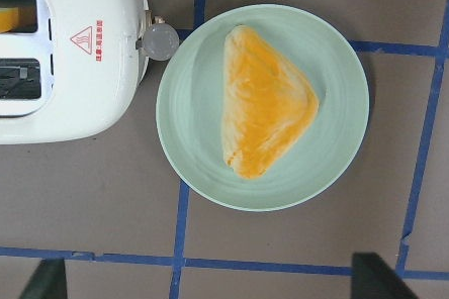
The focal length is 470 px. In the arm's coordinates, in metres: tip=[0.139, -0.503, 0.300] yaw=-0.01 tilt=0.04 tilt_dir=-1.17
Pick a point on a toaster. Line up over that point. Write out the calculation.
Toaster: pixel (53, 80)
Going straight down, the gripper lands at: (180, 114)
Error right in the image ≈ -0.084 m
Error up in the image ≈ 0.051 m
Image right, in the arm's axes = (cos(yaw), sin(yaw)) = (cos(-0.01), sin(-0.01)) = (1.000, -0.010)
Image up, in the arm's axes = (-sin(yaw), cos(yaw)) = (0.010, 1.000)
Move = error right · image right + error up · image up = -0.084 · (1.000, -0.010) + 0.051 · (0.010, 1.000) = (-0.083, 0.052) m
New position = tip + move = (0.139, -0.503) + (-0.083, 0.052) = (0.056, -0.451) m
Length of the move = √((-0.083)² + 0.052²) = 0.098 m
Lined up before the move (within 0.02 m)? 0.098 ≥ 0.02, so no
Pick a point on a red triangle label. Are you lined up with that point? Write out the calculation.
Red triangle label: pixel (82, 39)
Going straight down, the gripper lands at: (180, 114)
Error right in the image ≈ -0.063 m
Error up in the image ≈ 0.075 m
Image right, in the arm's axes = (cos(yaw), sin(yaw)) = (cos(-0.01), sin(-0.01)) = (1.000, -0.010)
Image up, in the arm's axes = (-sin(yaw), cos(yaw)) = (0.010, 1.000)
Move = error right · image right + error up · image up = -0.063 · (1.000, -0.010) + 0.075 · (0.010, 1.000) = (-0.062, 0.076) m
New position = tip + move = (0.139, -0.503) + (-0.062, 0.076) = (0.077, -0.427) m
Length of the move = √((-0.062)² + 0.076²) = 0.098 m
Lined up (within 0.02 m)? 0.098 ≥ 0.02, so no
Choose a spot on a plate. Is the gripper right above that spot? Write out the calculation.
Plate: pixel (190, 95)
Going straight down, the gripper lands at: (180, 114)
Error right in the image ≈ 0.010 m
Error up in the image ≈ 0.018 m
Image right, in the arm's axes = (cos(yaw), sin(yaw)) = (cos(-0.01), sin(-0.01)) = (1.000, -0.010)
Image up, in the arm's axes = (-sin(yaw), cos(yaw)) = (0.010, 1.000)
Move = error right · image right + error up · image up = 0.010 · (1.000, -0.010) + 0.018 · (0.010, 1.000) = (0.010, 0.018) m
New position = tip + move = (0.139, -0.503) + (0.010, 0.018) = (0.149, -0.485) m
Length of the move = √(0.010² + 0.018²) = 0.021 m
Lined up (within 0.02 m)? 0.021 ≥ 0.02, so no
